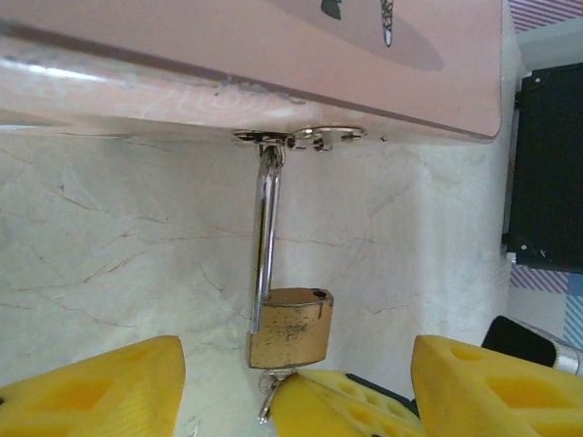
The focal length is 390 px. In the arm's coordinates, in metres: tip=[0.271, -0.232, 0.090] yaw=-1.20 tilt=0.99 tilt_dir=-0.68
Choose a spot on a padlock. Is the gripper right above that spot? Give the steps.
Padlock: at (291, 326)
Going straight down, the gripper lands at: (137, 308)
Error right in the picture ~ 0.030 m
Error up in the picture ~ -0.005 m
Picture right, in the arm's axes = (cos(yaw), sin(yaw)) = (cos(-1.20), sin(-1.20)) = (0.362, -0.932)
Picture up, in the arm's axes = (-sin(yaw), cos(yaw)) = (0.932, 0.362)
Move = error right * picture right + error up * picture up = 0.030 * (0.362, -0.932) + (-0.005) * (0.932, 0.362) = (0.006, -0.030) m
Goal = tip + move = (0.271, -0.232) + (0.006, -0.030) = (0.277, -0.262) m
Length of the move = sqrt(0.006**2 + (-0.030)**2) = 0.031 m
Lined up (within 0.02 m)? 0.031 >= 0.02, so no
